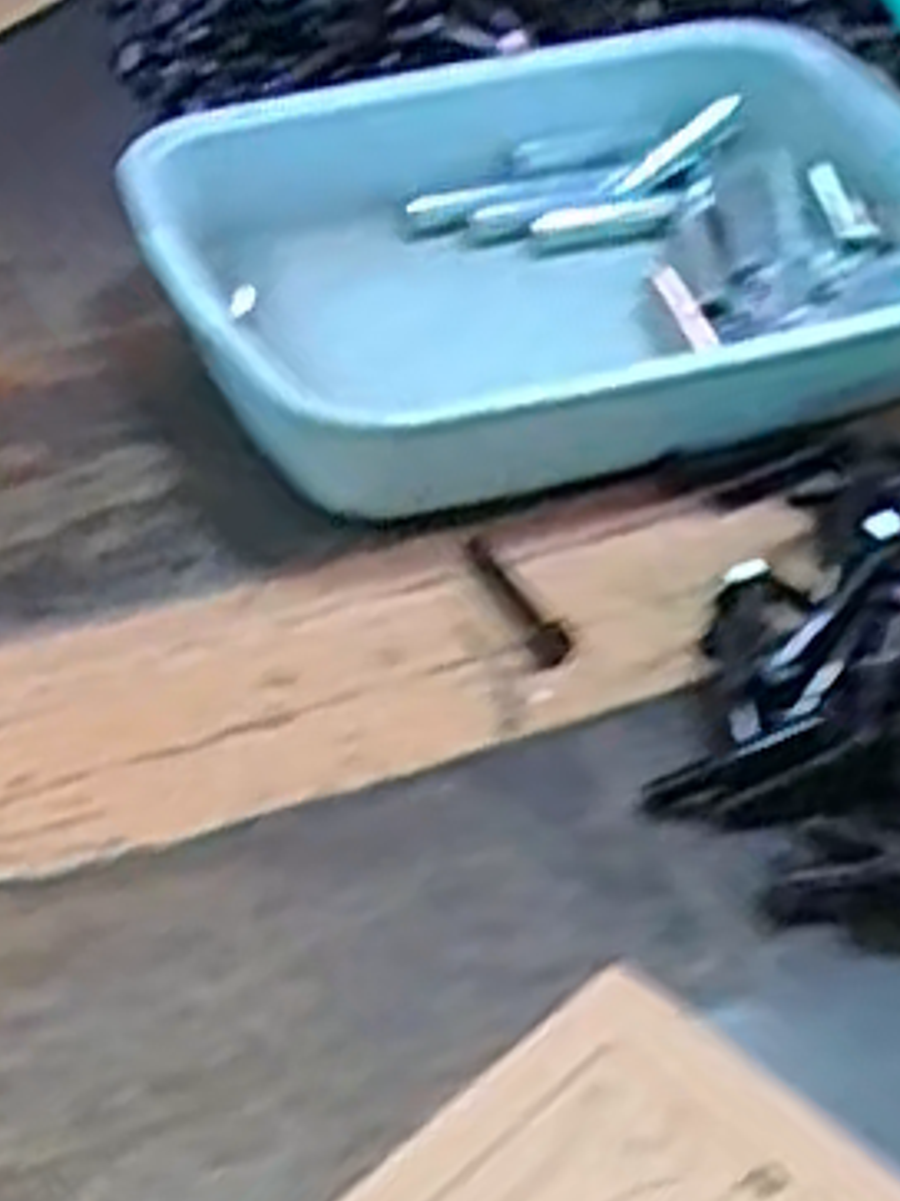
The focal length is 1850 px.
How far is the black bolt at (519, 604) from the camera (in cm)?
61.2
